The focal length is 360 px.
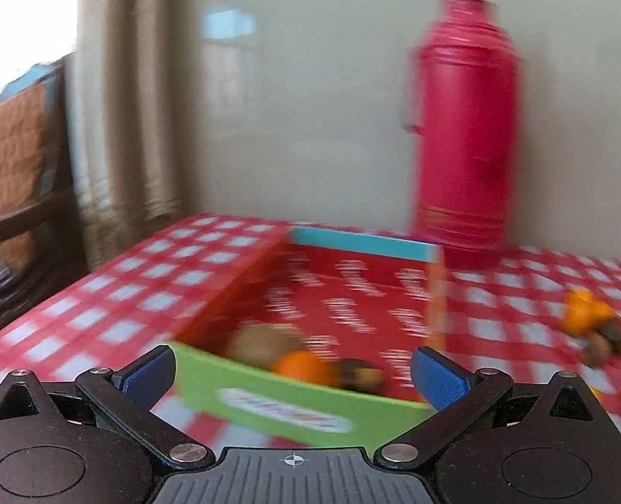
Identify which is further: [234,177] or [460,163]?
[234,177]

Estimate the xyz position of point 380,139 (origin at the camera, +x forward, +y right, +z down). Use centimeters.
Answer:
(55.6, 11.4, -18.2)

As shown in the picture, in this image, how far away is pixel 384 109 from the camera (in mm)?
536

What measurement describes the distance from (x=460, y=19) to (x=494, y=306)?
34.6cm

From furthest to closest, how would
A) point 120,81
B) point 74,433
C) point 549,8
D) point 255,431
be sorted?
point 120,81
point 549,8
point 255,431
point 74,433

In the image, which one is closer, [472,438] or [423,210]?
[472,438]

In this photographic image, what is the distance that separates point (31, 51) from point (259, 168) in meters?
1.092

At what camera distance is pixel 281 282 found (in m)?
0.392

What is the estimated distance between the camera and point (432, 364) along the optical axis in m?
0.119

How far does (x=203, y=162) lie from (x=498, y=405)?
2.238 feet

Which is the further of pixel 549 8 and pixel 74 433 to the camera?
pixel 549 8

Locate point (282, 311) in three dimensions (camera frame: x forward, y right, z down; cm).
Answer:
(34.7, -2.7, 5.8)

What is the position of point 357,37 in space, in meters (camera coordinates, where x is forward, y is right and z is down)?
(0.504, 0.079, -0.347)

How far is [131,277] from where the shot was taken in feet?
1.337

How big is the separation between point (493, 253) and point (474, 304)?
10.9 cm

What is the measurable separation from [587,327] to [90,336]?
19.21 inches

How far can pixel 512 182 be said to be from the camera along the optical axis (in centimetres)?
40.7

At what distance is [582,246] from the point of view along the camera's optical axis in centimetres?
49.2

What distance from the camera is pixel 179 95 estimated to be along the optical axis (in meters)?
0.635

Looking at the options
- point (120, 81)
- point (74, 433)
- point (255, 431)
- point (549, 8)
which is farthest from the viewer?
point (120, 81)

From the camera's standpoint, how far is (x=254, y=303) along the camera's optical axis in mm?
336

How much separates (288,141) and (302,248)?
27.0 centimetres

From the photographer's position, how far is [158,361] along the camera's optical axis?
0.112 meters
